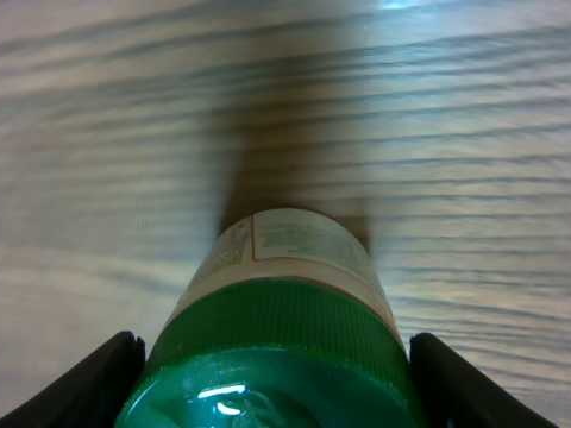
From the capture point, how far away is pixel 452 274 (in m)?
0.156

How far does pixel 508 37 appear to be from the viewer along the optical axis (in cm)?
12.4

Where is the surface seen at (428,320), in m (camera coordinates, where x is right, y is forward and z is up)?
(0.061, 0.165, -0.046)

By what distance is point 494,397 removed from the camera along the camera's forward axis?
0.063 metres

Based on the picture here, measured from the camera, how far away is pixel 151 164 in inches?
5.88

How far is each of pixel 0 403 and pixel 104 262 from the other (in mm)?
117

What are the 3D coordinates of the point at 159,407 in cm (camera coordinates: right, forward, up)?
(-2.3, 7.0, -3.5)

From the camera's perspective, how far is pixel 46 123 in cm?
14.7

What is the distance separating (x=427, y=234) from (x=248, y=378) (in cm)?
10.5

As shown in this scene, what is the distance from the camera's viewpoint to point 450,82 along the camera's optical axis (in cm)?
13.0

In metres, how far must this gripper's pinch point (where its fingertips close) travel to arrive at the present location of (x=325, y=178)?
0.071

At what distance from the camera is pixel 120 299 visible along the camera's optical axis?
17.4 centimetres

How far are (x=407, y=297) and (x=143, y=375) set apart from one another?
0.117 metres

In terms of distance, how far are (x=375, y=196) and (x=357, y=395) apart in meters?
0.090

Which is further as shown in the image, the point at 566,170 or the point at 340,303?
the point at 566,170

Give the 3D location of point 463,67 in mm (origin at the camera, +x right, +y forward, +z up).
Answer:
(59, 128, 49)

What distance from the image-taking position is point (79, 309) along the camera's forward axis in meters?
0.178

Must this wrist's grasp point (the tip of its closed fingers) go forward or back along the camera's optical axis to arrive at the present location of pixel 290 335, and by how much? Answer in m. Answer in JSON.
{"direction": "back", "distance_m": 0.025}

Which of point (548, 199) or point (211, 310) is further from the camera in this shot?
point (548, 199)

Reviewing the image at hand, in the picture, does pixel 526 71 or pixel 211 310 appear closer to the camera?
pixel 211 310

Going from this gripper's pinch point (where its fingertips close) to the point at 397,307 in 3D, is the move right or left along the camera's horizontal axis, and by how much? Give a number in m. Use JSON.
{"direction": "right", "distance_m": 0.048}

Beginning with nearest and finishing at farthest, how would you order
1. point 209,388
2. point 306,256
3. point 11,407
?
point 209,388
point 306,256
point 11,407

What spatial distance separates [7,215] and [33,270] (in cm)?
2.7

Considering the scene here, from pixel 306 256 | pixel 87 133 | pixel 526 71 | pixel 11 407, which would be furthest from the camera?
pixel 11 407

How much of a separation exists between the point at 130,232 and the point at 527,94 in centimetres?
15.7

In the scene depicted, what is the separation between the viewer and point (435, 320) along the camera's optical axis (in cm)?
16.5

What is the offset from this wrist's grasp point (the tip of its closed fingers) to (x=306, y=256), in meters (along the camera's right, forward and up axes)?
(0.006, 0.007, 0.023)
